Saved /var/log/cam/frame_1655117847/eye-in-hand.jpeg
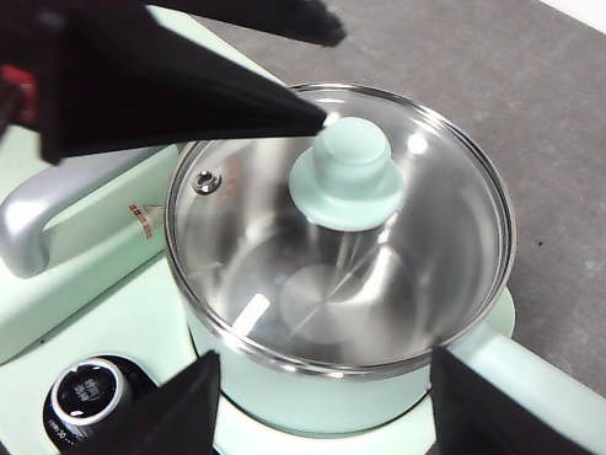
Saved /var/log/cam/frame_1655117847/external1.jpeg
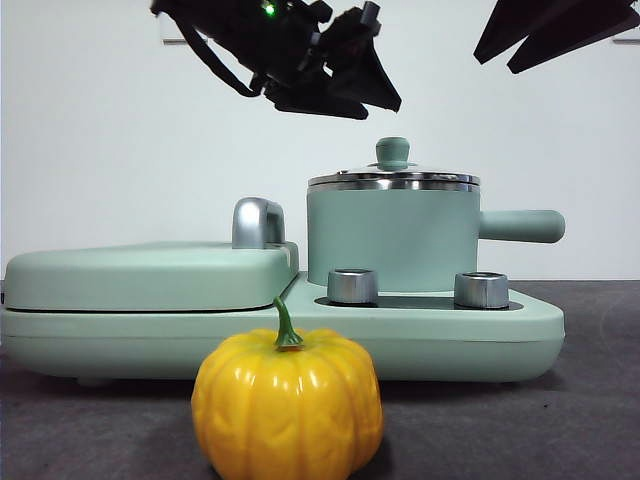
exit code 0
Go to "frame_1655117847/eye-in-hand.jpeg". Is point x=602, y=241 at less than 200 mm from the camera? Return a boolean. false
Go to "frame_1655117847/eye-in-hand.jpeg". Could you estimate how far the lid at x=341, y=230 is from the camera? About 237 mm from the camera.
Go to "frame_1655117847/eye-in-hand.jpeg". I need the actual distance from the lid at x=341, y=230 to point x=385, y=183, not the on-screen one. It comes to 28 mm.
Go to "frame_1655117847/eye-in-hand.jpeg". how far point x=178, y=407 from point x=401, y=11 Around 576 mm, point to point.
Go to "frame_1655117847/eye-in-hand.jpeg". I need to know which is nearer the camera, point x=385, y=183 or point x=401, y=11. Should be point x=385, y=183.
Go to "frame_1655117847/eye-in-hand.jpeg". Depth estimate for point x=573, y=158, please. The camera is 477 mm from point x=573, y=158.
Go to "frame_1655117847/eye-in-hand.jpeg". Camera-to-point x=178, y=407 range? Depth: 95 mm.
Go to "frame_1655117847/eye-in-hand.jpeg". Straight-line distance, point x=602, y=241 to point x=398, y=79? It's about 232 mm.
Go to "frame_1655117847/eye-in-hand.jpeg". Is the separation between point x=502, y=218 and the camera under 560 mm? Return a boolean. true
